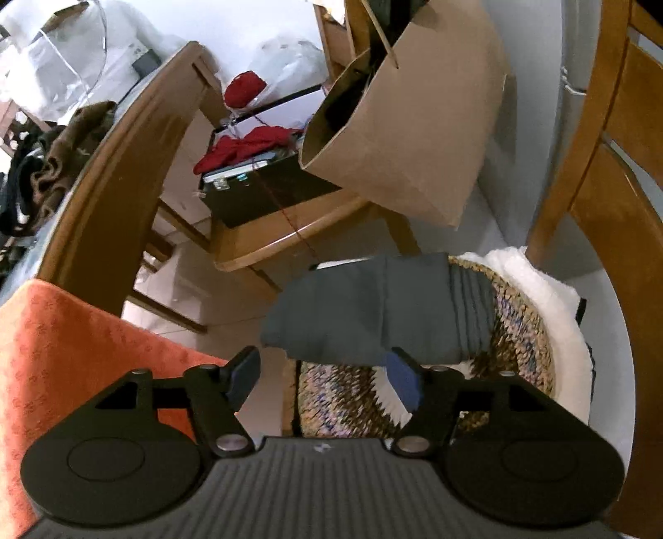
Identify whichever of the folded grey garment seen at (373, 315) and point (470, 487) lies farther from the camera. The folded grey garment seen at (373, 315)
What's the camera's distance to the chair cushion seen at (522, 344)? 0.333 meters
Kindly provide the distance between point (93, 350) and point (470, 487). 0.393 meters
